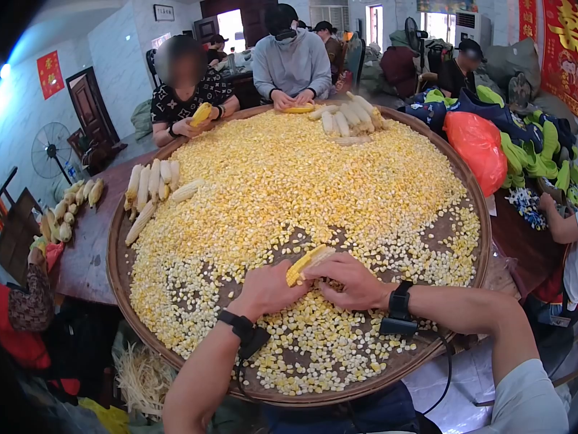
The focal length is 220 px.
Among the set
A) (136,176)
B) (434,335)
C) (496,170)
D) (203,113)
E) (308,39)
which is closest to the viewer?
(434,335)

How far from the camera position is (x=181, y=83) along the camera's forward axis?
2.933 ft

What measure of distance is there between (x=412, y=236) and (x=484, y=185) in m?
0.316

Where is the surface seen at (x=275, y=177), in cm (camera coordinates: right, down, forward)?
(-3.9, -10.9, 60.8)

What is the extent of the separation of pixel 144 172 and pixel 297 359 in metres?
0.783

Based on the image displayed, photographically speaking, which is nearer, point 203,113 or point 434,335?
point 434,335

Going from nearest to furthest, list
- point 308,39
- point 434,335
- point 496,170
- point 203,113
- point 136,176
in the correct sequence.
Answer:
point 434,335
point 496,170
point 136,176
point 203,113
point 308,39

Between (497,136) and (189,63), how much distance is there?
4.303 ft

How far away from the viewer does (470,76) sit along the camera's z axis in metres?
0.904

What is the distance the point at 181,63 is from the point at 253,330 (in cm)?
115.0

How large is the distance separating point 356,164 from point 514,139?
0.746 meters

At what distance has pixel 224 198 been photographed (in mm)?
583

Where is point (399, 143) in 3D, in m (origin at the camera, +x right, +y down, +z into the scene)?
(0.393, -0.263, 0.694)

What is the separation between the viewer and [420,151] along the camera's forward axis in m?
0.645

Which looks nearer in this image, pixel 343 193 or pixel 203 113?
pixel 343 193

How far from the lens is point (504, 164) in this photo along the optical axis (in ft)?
1.368

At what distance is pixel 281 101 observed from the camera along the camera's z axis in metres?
0.955

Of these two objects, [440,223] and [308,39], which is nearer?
[440,223]

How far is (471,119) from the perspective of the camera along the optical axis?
1.514 ft

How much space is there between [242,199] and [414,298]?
461 mm

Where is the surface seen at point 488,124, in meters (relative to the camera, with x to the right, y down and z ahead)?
(0.598, -0.283, 0.423)

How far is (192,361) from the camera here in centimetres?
26.4

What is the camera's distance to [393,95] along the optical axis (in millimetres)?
2292
